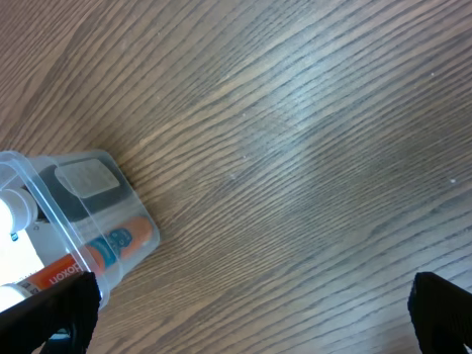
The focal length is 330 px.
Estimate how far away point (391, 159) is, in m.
0.244
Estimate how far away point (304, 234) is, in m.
0.277
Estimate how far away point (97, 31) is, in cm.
29.3
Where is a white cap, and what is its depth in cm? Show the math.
Pixel: (8, 211)
Edges: (8, 189), (8, 233)
Apparent size = 233 - 189 = 44 px
True size ≈ 2.9 cm
Depth = focal length × true size / apparent size = 330 × 2.9 / 44 = 21.8 cm
